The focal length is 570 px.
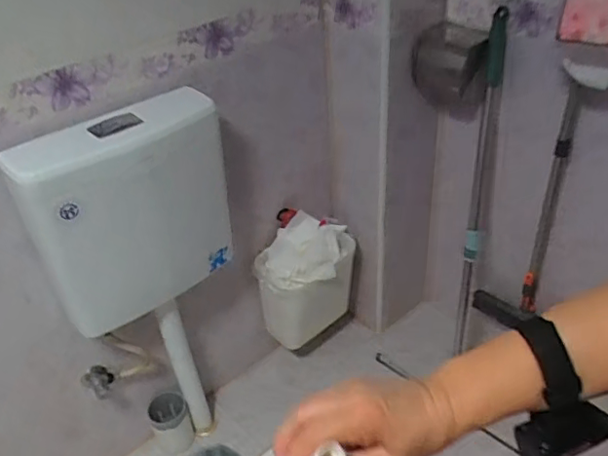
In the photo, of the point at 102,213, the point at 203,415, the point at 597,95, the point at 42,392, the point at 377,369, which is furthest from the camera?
the point at 377,369

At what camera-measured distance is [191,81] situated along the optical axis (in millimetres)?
1352

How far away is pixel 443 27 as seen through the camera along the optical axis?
1510 millimetres

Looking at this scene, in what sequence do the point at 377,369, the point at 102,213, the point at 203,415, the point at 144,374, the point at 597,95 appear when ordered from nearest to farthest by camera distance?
1. the point at 597,95
2. the point at 102,213
3. the point at 144,374
4. the point at 203,415
5. the point at 377,369

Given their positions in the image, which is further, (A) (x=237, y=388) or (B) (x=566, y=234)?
(A) (x=237, y=388)

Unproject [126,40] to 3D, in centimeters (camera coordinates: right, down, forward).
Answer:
(-30.9, -32.7, 100.4)

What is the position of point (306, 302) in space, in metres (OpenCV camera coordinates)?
(0.007, 0.198, 1.509)

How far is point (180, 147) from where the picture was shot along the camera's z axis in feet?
3.726

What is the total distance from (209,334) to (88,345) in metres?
0.304

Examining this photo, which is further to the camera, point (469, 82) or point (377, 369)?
point (377, 369)

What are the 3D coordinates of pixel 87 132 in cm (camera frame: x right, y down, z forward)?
(-38.3, -17.0, 102.3)

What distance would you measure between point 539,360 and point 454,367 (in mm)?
60

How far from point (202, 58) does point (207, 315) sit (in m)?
0.612

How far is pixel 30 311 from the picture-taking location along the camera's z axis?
1112 millimetres

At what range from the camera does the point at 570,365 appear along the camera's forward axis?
1.276 feet

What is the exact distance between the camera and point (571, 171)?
1151 mm

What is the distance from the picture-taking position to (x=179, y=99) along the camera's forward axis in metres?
1.172

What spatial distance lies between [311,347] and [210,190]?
2.153 ft

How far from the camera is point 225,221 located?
1.280 metres

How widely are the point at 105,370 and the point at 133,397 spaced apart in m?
0.125

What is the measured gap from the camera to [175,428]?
1.474m

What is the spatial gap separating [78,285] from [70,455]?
0.465 metres

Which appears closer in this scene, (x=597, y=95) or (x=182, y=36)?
(x=597, y=95)
